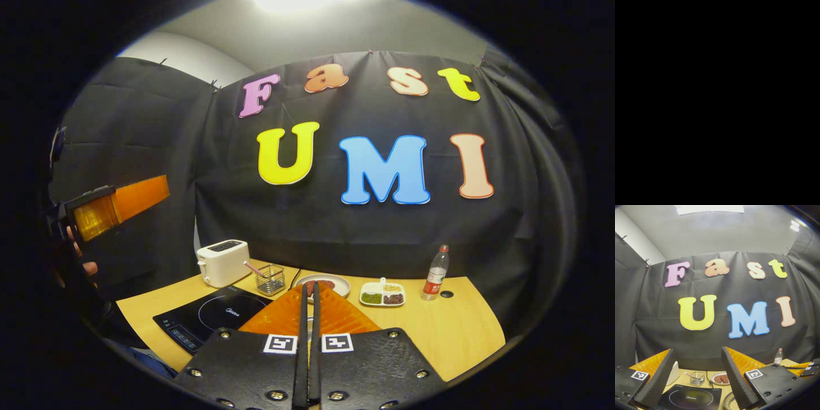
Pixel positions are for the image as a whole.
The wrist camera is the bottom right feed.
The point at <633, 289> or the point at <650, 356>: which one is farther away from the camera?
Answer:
the point at <633, 289>
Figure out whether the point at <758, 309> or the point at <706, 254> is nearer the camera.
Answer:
the point at <758, 309>
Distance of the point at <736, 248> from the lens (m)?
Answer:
2.516 m
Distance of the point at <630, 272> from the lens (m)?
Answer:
0.825 m
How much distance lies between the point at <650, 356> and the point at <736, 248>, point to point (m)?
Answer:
3.407 m
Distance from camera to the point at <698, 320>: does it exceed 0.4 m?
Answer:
yes
